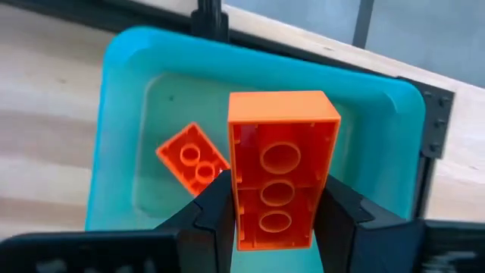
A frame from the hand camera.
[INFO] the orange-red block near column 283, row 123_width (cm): 3.1
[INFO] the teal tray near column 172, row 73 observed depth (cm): 18.1
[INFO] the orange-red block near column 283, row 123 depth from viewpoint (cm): 7.5
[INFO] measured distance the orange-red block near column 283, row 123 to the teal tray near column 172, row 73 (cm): 13.2
